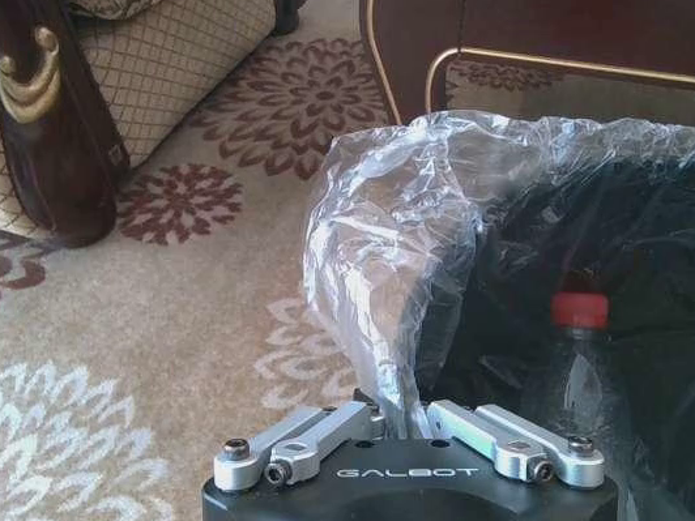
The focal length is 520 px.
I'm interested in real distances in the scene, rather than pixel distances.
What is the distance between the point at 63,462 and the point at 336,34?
1171 millimetres

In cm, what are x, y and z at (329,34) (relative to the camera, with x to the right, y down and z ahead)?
(-4.5, -59.2, 136.7)

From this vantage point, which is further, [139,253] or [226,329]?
[139,253]

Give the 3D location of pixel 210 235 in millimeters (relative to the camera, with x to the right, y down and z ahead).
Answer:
(-224, -40, 858)

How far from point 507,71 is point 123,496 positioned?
3.758 ft

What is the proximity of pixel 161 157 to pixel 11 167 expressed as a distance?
0.342 metres

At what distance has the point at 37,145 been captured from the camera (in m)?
0.690

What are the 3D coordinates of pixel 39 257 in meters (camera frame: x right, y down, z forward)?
(-0.487, -0.004, 0.827)

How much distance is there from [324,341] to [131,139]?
49.3 centimetres

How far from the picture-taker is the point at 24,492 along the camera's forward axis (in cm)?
57.2

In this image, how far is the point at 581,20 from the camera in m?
0.534

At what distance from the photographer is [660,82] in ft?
1.801

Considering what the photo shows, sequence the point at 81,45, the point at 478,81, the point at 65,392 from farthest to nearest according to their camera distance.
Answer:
1. the point at 478,81
2. the point at 81,45
3. the point at 65,392

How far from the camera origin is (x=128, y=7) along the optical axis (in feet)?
2.487

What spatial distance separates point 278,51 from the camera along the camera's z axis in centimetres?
130.4

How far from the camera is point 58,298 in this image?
76.9 cm

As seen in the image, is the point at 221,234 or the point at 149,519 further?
the point at 221,234

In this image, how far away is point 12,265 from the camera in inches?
32.15

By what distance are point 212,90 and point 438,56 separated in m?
0.706

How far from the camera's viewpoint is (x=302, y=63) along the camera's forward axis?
126.4cm

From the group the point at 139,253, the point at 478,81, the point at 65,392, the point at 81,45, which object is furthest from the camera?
the point at 478,81

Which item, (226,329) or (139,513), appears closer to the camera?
(139,513)

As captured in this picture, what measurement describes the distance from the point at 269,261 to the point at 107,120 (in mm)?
334
